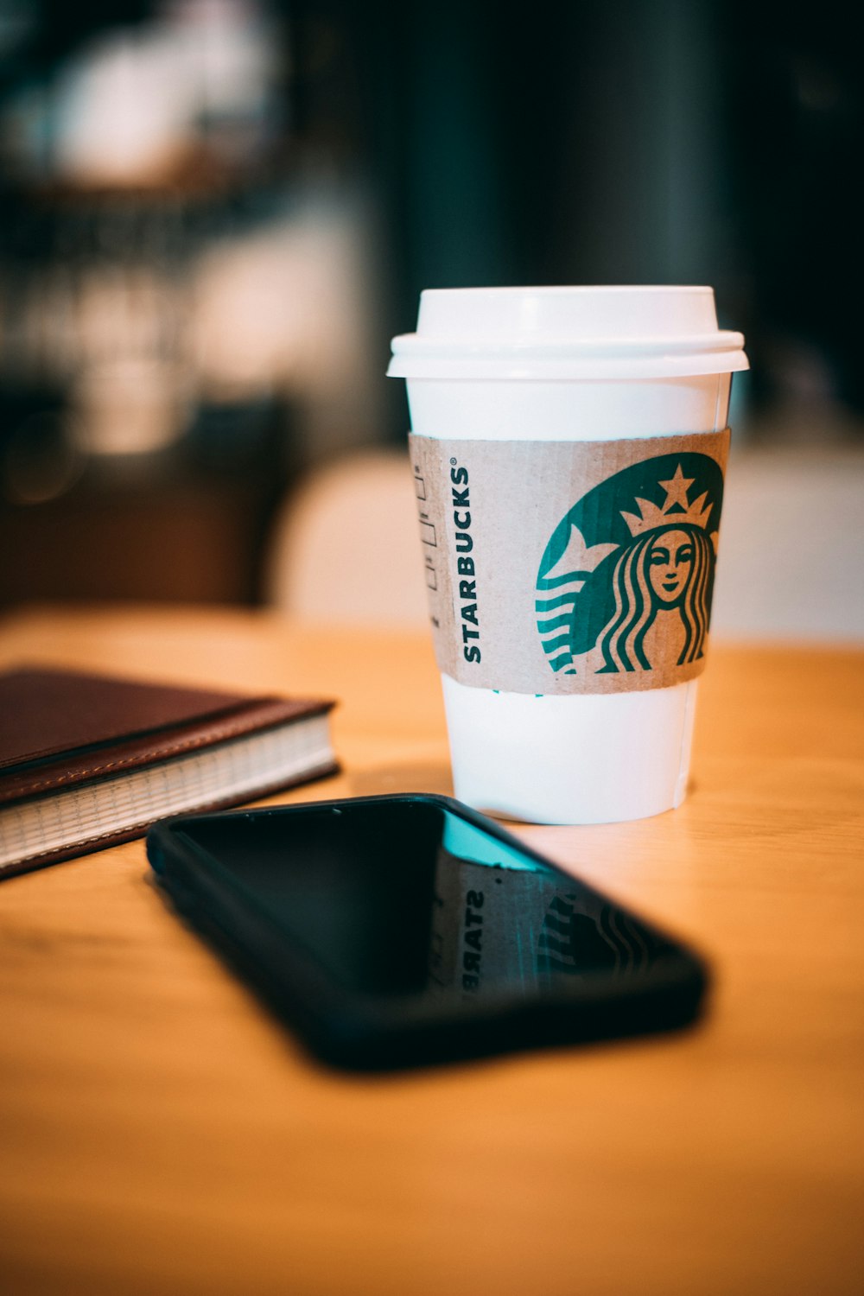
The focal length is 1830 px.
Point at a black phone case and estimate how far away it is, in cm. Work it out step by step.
Pixel: (407, 1019)
Endpoints: (158, 883), (687, 1023)
Size in pixels = sqrt((687 - 158)^2 + (1023 - 883)^2) = 547 px
Real size: about 11.4 cm
Distance from the camera = focal length * real size / size in pixels = 1830 * 11.4 / 547 = 38.1 cm
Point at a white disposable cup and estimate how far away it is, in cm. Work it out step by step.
Pixel: (568, 399)
Endpoints: (568, 290), (571, 819)
Size in pixels = sqrt((571 - 568)^2 + (819 - 290)^2) = 529 px
Real size: about 13.8 cm
Distance from the camera = focal length * real size / size in pixels = 1830 * 13.8 / 529 = 47.7 cm
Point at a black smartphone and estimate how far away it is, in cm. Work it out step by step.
Pixel: (419, 930)
Endpoints: (150, 860), (698, 1000)
Size in pixels = sqrt((698 - 150)^2 + (1000 - 860)^2) = 566 px
Real size: about 12.6 cm
Distance from the camera = focal length * real size / size in pixels = 1830 * 12.6 / 566 = 40.7 cm
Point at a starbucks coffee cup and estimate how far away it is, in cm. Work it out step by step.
Pixel: (568, 536)
Endpoints: (568, 290), (571, 819)
Size in pixels = sqrt((571 - 568)^2 + (819 - 290)^2) = 529 px
Real size: about 13.9 cm
Distance from the camera = focal length * real size / size in pixels = 1830 * 13.9 / 529 = 48.1 cm
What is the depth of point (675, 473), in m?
0.478
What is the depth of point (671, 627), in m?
0.489
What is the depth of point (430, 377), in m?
0.482
